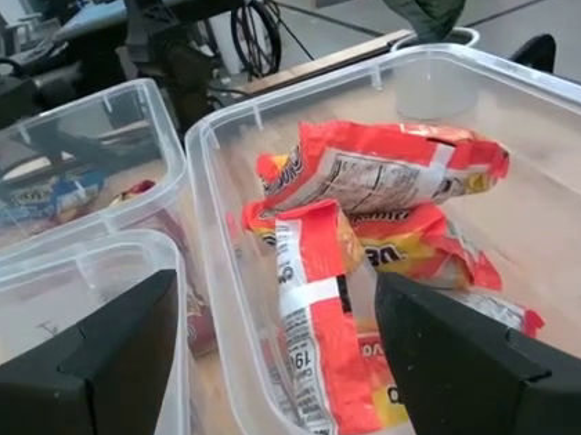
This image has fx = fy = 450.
Operator: Given 9 cm, is point [310, 133] nearer the camera than that?
Robot: nope
Operator: In this picture, how far from the camera is point [166, 216] in cm? A rough figure will do. Number only.
Robot: 25
Operator: Is point [242, 263] nearer the camera than point [479, 399] is?
Robot: nope
Operator: Please tell me the depth of point [406, 108] as seen from the camera. Measure in cm. A rough figure will do. Number only.
Robot: 33
Operator: Guess how far point [573, 254] is from the lens. Measure in cm. A rough figure will do. Number only.
Robot: 33
Operator: What's the distance from my viewpoint to point [475, 381] in cm? A rough figure will do. Number only.
Robot: 7
